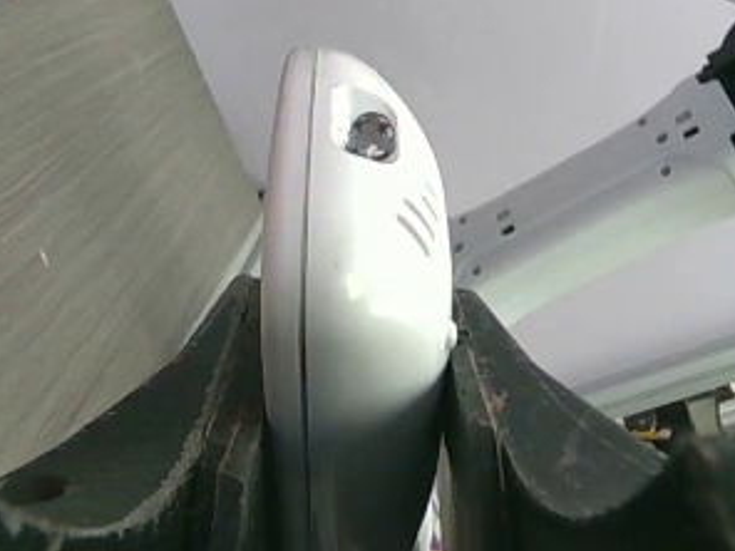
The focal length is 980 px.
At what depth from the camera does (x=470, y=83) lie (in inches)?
31.98

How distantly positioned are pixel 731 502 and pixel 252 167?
0.827 metres

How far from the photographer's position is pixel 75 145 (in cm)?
53.5

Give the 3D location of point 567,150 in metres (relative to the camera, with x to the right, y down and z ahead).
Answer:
(0.172, -0.109, 0.831)

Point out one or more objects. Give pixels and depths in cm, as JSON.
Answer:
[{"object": "remote control", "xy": [351, 150], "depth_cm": 10.3}]

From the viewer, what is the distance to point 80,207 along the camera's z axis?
51.6cm

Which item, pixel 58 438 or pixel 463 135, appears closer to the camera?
pixel 58 438

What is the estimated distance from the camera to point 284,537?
0.105m

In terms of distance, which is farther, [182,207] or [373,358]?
[182,207]

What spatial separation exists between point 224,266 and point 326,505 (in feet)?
1.971

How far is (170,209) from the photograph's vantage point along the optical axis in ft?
2.080

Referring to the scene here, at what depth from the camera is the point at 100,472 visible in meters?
0.077

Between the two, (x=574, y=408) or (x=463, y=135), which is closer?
(x=574, y=408)

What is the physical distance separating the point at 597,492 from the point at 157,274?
1.739ft

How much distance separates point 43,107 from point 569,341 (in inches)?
22.08

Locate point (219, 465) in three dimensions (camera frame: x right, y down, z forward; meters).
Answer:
(-0.012, 0.015, 0.082)

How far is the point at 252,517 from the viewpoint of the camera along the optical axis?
0.310 ft

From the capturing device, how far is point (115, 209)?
0.558 m
